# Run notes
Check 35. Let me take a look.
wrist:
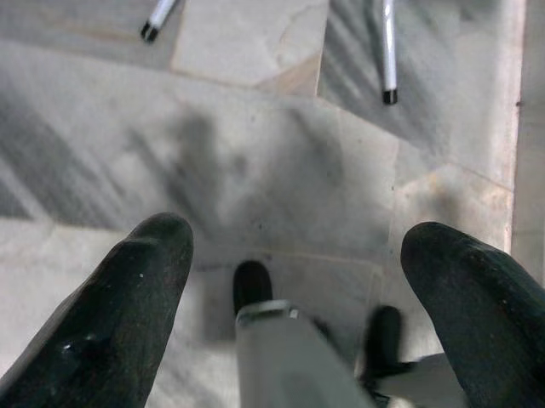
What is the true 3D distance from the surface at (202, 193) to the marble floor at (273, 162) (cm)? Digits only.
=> 14.8
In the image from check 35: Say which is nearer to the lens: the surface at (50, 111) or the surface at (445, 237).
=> surface at (445, 237)
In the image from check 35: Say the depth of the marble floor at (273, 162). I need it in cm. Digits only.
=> 67.5
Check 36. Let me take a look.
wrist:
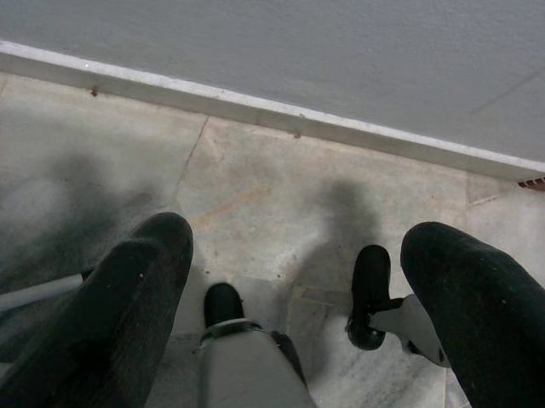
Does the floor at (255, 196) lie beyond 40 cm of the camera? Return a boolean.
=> true
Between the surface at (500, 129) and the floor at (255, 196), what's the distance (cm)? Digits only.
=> 41.2
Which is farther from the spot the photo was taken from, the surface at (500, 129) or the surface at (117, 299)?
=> surface at (500, 129)
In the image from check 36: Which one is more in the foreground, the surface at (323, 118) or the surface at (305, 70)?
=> surface at (305, 70)
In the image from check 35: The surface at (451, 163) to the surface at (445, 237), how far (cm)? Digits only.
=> 76.0
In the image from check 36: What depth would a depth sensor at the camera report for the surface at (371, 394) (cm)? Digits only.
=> 62.2
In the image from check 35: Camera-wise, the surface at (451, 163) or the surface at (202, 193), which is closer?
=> surface at (202, 193)
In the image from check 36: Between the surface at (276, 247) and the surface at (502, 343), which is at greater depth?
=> surface at (276, 247)
